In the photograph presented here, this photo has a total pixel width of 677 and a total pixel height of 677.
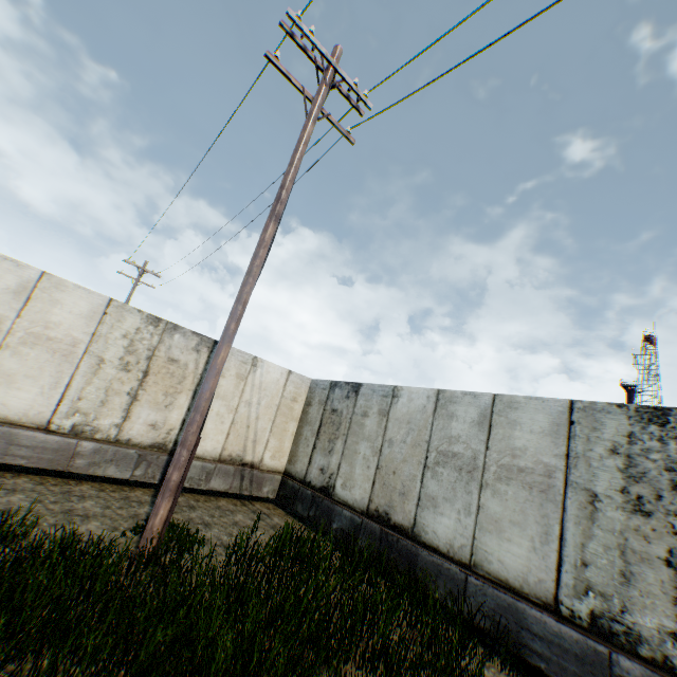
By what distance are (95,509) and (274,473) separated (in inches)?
186

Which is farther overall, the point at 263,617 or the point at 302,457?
the point at 302,457

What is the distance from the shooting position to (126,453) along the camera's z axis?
24.8ft

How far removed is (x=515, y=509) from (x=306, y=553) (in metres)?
3.60

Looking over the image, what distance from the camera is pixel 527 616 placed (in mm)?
4715

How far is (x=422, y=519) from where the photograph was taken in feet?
21.0

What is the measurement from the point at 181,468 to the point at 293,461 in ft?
17.9

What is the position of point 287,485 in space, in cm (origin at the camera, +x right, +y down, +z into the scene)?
(-146, 418, 966)

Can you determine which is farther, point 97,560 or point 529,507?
point 529,507

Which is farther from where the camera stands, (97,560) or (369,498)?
(369,498)

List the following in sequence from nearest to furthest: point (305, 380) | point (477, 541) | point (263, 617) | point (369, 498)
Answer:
point (263, 617) → point (477, 541) → point (369, 498) → point (305, 380)

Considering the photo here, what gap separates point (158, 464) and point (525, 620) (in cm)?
761

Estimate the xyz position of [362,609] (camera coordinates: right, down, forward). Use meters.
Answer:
(0.30, 3.46, 4.31)

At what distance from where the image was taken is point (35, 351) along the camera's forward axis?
22.0ft

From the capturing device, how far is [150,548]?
14.9 feet

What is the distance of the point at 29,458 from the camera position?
654 cm

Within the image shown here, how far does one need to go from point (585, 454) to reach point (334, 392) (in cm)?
606

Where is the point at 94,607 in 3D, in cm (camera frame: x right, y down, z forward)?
(-209, 231, 291)

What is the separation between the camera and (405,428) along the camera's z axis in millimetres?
7461

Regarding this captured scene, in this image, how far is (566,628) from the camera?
438 centimetres

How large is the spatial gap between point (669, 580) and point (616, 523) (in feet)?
2.20

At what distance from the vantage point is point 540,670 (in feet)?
14.7

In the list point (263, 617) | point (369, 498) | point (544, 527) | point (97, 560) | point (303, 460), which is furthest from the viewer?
point (303, 460)
